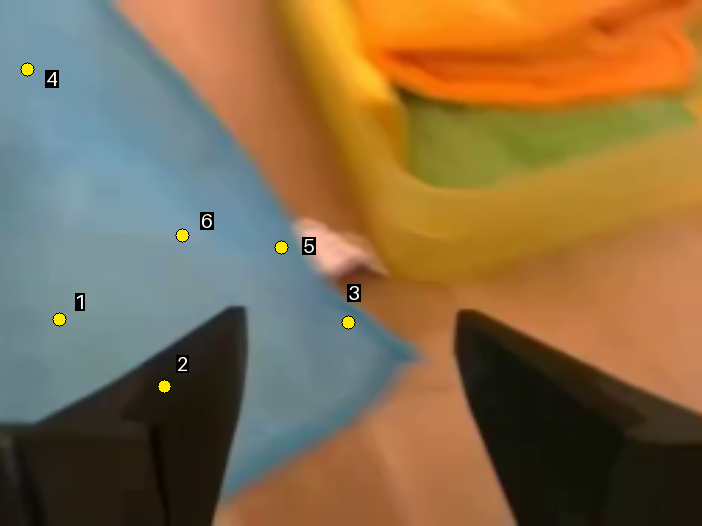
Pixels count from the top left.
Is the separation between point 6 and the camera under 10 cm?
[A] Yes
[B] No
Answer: B
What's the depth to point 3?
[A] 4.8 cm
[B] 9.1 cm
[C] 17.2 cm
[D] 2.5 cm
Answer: C
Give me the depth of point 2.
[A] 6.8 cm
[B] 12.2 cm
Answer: A
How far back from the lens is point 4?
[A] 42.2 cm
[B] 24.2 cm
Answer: B
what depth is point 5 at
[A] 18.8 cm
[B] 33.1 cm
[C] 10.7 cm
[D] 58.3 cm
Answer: A
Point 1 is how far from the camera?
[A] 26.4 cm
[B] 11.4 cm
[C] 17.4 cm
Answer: C
